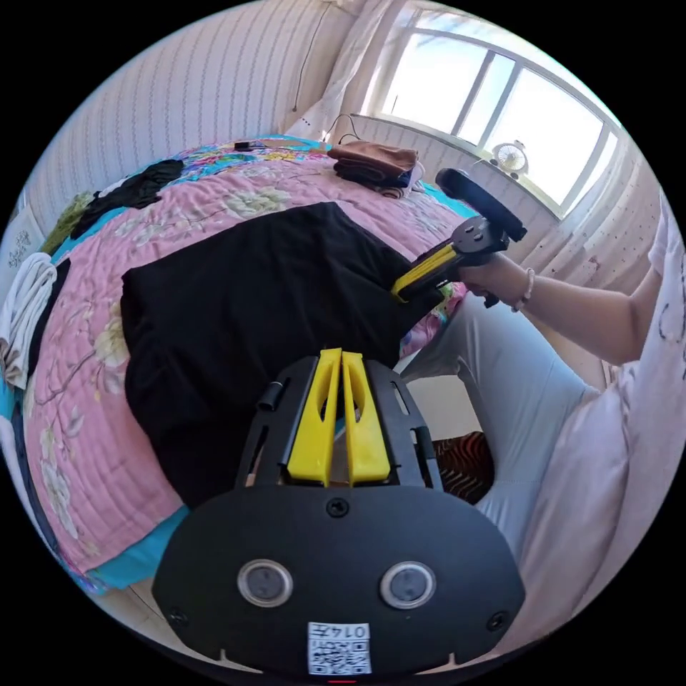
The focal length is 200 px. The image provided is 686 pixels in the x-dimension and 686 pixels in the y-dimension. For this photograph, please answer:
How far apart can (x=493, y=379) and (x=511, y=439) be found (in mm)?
120

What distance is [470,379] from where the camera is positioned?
37.6cm

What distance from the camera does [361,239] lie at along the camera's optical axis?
361mm

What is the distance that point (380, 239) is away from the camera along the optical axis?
415mm

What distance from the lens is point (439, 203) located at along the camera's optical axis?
765mm

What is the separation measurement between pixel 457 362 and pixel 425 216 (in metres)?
0.513

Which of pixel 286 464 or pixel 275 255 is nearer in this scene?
pixel 286 464

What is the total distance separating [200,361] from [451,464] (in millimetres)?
425

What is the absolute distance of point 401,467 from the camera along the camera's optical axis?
62 millimetres

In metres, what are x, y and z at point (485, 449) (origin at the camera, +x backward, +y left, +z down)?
(-0.297, -0.261, 0.184)

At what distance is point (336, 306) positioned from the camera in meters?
0.272

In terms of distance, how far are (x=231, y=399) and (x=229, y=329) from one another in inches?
3.38

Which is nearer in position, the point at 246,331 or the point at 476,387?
the point at 246,331

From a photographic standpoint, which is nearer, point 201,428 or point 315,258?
point 201,428

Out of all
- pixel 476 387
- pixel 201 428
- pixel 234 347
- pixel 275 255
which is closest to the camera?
pixel 201 428

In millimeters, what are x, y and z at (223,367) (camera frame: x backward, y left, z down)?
(-205, 139, 19)

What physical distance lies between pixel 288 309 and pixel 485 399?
14.65 inches

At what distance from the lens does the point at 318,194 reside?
487 mm

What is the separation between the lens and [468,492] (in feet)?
0.820

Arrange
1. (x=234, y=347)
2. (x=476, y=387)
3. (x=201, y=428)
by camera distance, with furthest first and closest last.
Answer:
1. (x=476, y=387)
2. (x=234, y=347)
3. (x=201, y=428)

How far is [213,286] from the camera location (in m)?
0.243

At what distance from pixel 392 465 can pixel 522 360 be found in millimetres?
369

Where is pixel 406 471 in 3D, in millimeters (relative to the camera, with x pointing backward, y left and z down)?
(-60, -21, 41)
